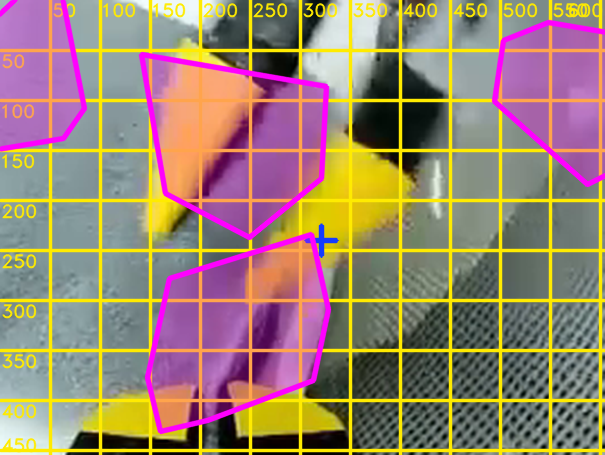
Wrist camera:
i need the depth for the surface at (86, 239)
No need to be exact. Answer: 15 cm
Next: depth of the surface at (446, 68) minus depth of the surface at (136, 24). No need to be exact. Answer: -11 cm
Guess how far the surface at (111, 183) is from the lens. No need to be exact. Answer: 17 cm
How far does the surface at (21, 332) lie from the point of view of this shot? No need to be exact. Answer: 13 cm
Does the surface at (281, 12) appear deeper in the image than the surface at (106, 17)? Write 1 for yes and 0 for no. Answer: 0
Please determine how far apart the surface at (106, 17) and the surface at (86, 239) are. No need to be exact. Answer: 13 cm
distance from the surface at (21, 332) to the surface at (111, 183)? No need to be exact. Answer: 7 cm
